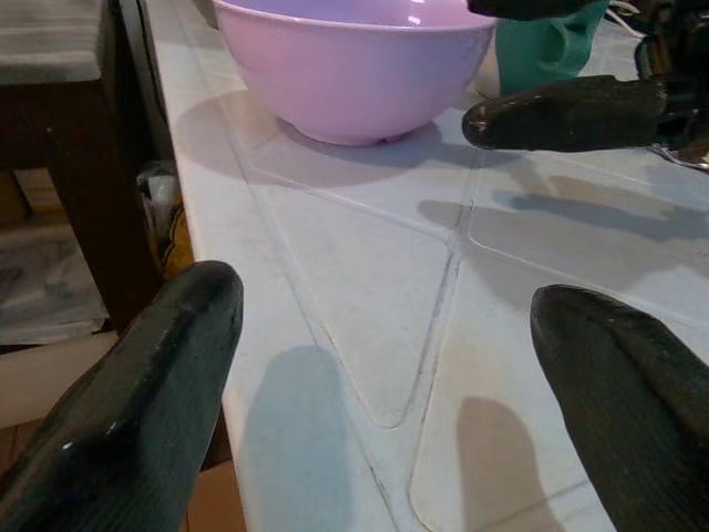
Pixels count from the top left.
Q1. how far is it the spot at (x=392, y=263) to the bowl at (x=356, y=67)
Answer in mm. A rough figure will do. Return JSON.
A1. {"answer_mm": 86}

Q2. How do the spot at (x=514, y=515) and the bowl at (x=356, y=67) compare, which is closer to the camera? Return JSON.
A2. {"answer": "spot at (x=514, y=515)"}

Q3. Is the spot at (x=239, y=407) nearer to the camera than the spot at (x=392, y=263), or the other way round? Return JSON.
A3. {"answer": "spot at (x=239, y=407)"}

